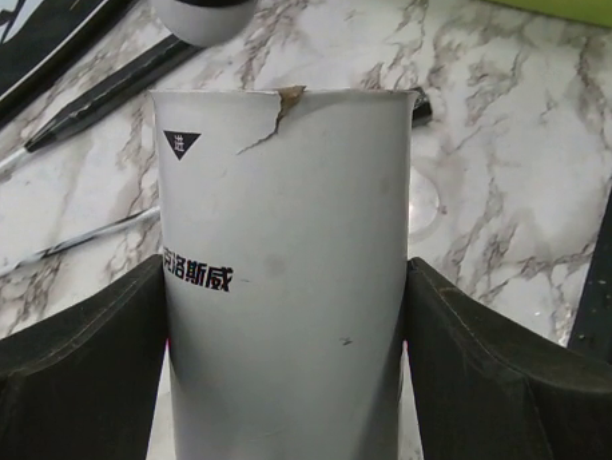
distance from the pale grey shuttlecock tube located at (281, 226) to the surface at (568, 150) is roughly 37.1 cm
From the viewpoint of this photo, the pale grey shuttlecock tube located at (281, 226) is 10.4 cm away.
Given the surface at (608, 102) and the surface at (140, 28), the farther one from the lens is the surface at (140, 28).
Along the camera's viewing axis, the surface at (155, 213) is 43.5 cm out.
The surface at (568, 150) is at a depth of 40.3 cm.
